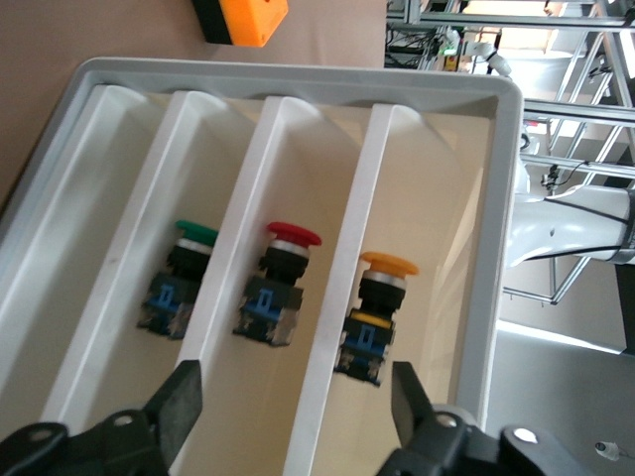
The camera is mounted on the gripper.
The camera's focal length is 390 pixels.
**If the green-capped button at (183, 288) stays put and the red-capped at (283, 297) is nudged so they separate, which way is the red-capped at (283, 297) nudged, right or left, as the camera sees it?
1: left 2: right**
2

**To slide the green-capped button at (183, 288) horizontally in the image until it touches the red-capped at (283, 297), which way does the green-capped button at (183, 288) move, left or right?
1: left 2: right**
2

